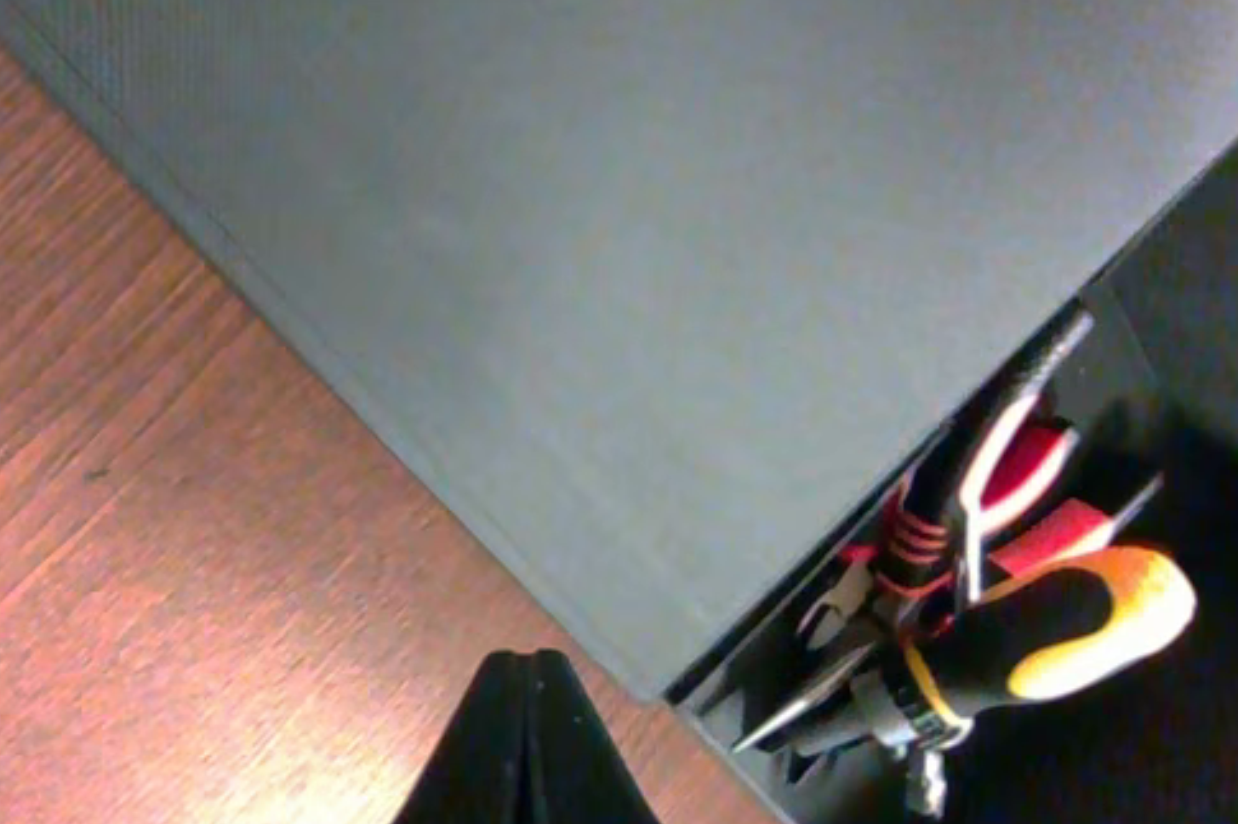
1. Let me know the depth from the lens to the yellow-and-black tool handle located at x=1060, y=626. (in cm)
20.5 cm
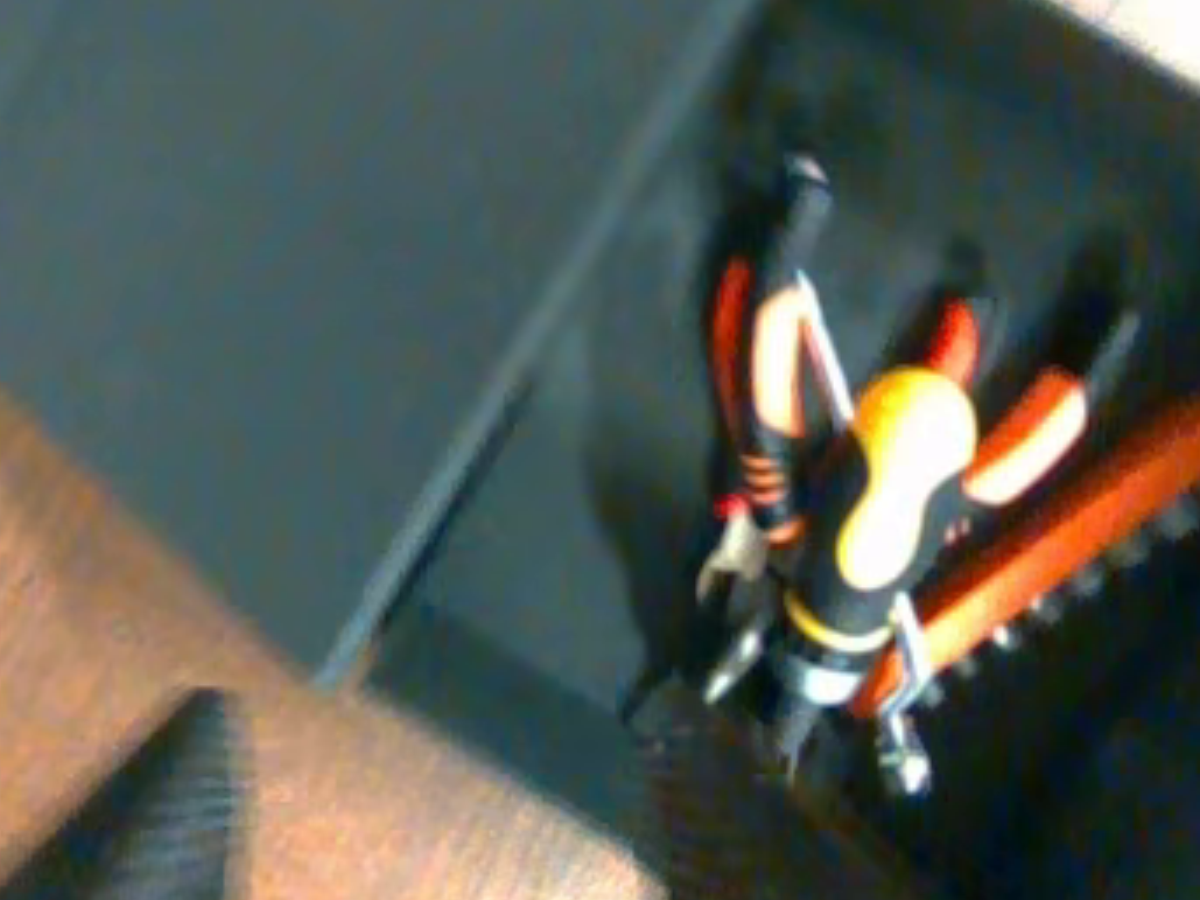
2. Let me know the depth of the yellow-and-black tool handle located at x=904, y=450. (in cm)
24.8 cm
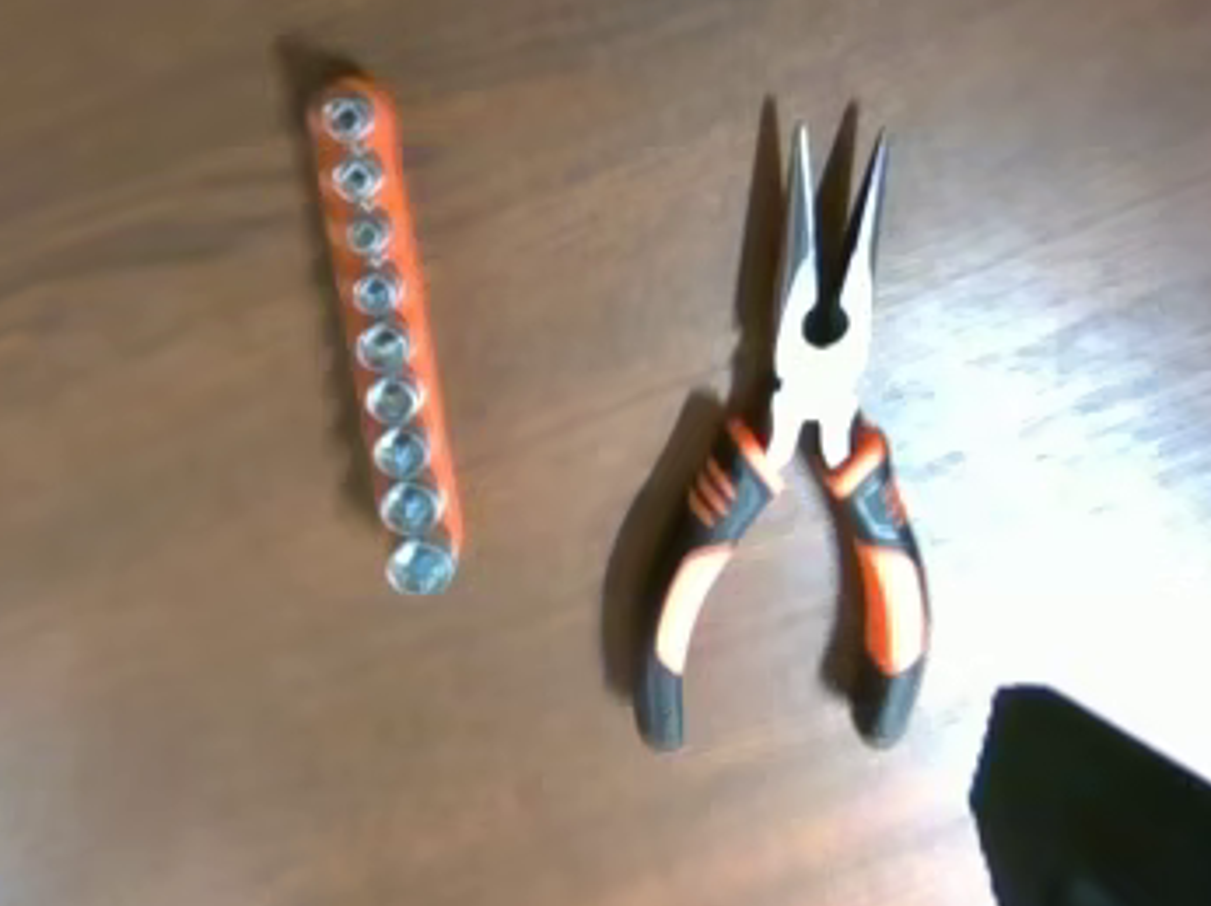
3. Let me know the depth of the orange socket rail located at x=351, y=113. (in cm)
25.0 cm
